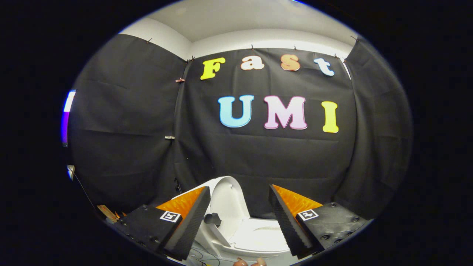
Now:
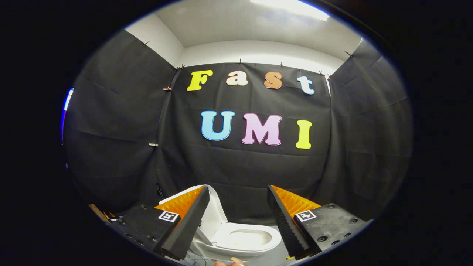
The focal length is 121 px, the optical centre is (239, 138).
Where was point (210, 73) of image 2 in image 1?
[223, 60]
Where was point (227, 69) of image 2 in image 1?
[240, 55]
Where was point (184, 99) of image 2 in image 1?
[198, 88]
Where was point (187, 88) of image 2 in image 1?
[201, 77]
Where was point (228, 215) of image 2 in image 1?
[251, 211]
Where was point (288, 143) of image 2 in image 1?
[314, 127]
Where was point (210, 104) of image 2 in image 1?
[227, 90]
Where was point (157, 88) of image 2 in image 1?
[169, 81]
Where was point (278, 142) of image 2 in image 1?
[304, 126]
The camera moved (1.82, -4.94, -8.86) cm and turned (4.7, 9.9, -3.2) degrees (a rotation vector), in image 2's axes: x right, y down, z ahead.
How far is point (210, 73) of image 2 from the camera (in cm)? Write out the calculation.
Same point in image 1: (223, 60)
Lens distortion: too large to triangulate
Estimated depth: about 128.5 cm
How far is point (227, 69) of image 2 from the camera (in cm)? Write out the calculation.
Same point in image 1: (240, 55)
Lens distortion: too large to triangulate
Estimated depth: about 129.5 cm
